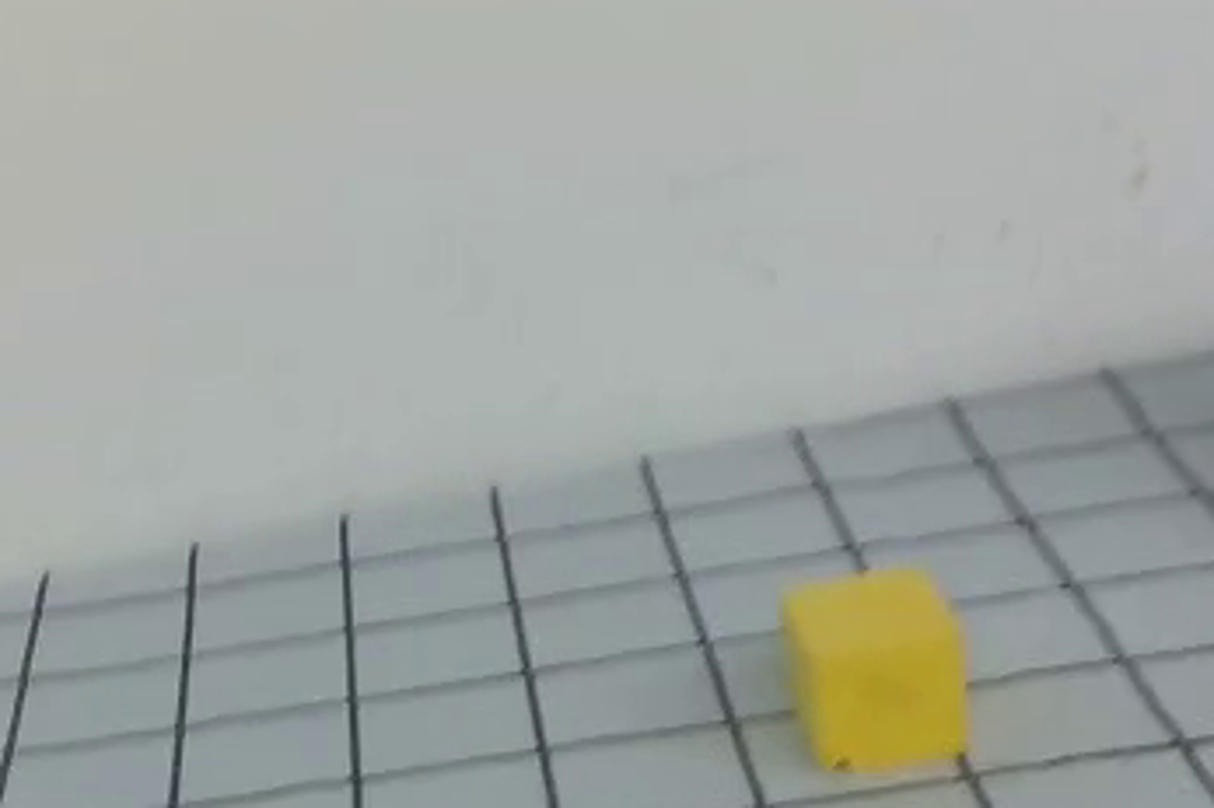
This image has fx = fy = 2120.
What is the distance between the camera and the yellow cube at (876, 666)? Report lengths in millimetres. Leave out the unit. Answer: 498
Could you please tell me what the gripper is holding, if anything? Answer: No gripper is visible, and nothing is seen being held.
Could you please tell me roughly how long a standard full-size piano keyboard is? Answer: A standard 88-key piano keyboard is roughly 1.2 metres long.
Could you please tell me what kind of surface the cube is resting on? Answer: The cube is resting on a light surface marked with a grid of dark lines.
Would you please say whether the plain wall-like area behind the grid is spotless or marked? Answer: It has a few small marks and smudges on it.
